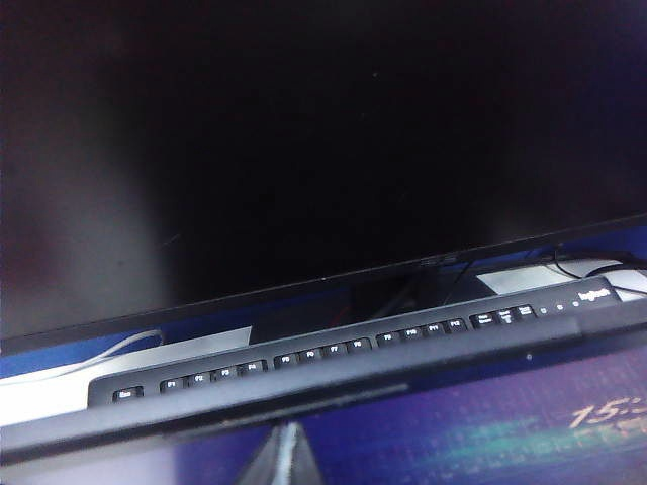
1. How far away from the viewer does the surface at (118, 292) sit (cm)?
About 26.2 cm.
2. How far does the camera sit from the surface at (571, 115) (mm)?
About 279 mm.
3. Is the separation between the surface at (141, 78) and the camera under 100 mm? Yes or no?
No.
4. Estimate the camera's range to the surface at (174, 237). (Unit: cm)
About 25.2 cm.
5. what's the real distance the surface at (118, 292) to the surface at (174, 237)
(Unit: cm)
About 4.8 cm.
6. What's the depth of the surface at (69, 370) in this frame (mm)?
About 426 mm.
